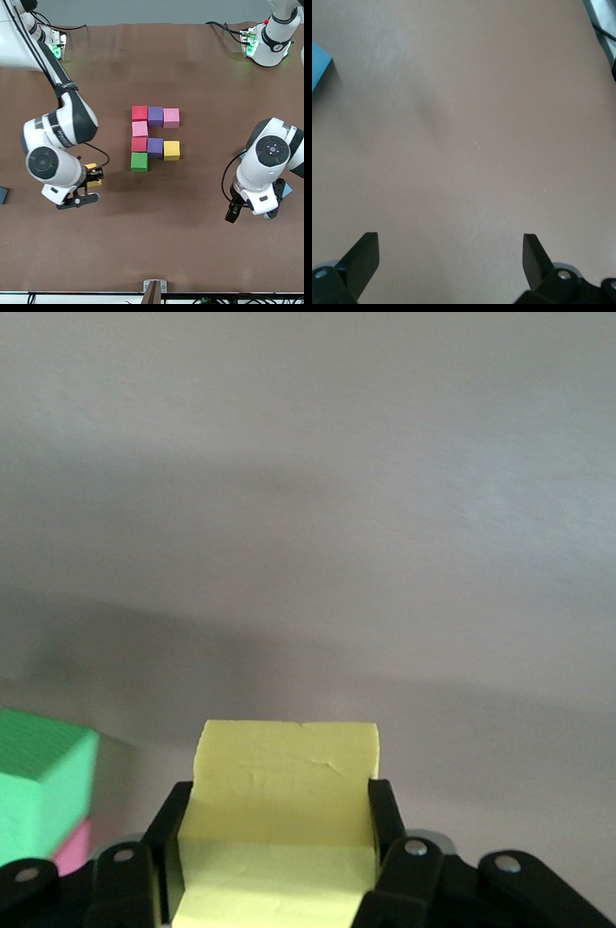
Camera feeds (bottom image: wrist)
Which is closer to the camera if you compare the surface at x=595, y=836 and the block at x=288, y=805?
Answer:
block at x=288, y=805
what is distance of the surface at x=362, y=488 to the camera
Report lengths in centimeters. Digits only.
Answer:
26.1
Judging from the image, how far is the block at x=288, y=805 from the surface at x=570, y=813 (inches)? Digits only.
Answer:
9.3
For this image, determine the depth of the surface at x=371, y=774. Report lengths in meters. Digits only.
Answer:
0.156
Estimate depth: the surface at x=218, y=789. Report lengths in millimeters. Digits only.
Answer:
147
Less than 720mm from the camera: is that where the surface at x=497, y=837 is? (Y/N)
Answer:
Y
